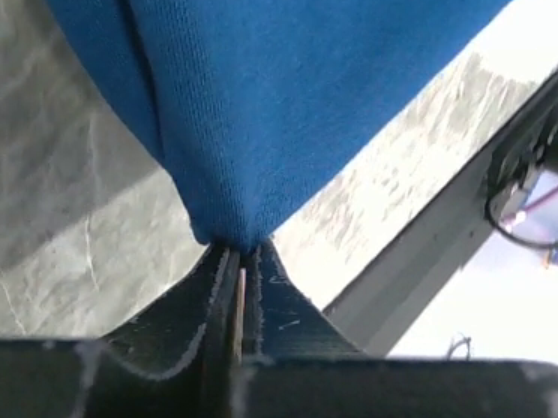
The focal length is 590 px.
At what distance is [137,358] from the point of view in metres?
0.07

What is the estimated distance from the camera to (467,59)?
31.0cm

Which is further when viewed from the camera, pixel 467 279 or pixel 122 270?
pixel 467 279

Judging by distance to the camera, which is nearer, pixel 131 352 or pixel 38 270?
pixel 131 352

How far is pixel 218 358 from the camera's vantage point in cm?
7.5

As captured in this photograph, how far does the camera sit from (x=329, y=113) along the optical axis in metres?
0.16

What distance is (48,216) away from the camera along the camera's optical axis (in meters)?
0.15

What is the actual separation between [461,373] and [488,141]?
1.316 feet

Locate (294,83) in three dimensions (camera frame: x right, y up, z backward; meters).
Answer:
(0.004, 0.033, -0.151)

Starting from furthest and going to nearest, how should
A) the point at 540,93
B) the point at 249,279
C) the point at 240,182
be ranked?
the point at 540,93 → the point at 240,182 → the point at 249,279

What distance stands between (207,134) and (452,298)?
0.43 m

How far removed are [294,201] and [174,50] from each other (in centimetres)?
5.1

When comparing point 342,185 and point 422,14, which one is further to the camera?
point 342,185

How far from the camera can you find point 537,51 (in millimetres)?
403

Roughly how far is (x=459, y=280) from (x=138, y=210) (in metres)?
0.40

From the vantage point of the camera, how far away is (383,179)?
0.968ft

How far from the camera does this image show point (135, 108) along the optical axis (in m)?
0.14

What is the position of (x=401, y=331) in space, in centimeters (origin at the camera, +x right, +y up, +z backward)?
(8.9, -8.9, -43.3)

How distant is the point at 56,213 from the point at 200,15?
6.2 cm

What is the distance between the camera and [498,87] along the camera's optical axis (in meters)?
0.37

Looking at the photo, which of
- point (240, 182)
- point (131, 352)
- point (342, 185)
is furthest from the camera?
point (342, 185)

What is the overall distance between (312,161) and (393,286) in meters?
0.23

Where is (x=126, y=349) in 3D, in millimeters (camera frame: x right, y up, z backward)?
(-19, -18, -76)
